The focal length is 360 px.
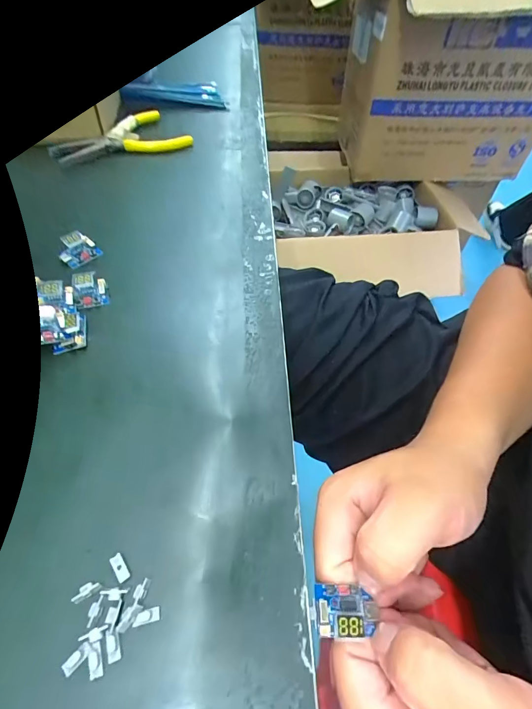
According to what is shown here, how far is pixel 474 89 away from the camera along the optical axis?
87.8cm

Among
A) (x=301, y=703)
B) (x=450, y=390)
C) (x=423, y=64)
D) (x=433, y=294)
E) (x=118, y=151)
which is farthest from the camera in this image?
(x=433, y=294)

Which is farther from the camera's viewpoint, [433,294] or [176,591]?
[433,294]

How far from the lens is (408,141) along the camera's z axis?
0.97 m

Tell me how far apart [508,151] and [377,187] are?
35.2 centimetres

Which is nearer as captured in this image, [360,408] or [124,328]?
[124,328]

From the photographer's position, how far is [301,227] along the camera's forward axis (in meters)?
0.98

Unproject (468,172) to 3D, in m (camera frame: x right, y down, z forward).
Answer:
(0.594, -0.533, 1.058)

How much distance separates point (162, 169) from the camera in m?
0.39

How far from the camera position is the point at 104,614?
15.5 centimetres

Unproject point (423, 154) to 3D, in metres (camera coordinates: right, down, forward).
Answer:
(0.439, -0.557, 1.006)

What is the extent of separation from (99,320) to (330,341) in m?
0.19

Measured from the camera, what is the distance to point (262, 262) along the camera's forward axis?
0.31 metres

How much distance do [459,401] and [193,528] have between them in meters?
0.18

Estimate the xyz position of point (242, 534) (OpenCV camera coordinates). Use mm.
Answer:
(-12, 90, 181)

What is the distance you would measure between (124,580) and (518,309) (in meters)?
0.34

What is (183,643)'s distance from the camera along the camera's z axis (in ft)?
0.51

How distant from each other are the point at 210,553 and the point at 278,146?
167.9 cm

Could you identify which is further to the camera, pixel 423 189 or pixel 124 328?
pixel 423 189

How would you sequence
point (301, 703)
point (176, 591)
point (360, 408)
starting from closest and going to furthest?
point (301, 703)
point (176, 591)
point (360, 408)

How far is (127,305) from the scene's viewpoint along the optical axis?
11.01 inches

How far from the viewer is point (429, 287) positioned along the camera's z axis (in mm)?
1194

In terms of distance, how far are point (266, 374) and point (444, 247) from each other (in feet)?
3.23
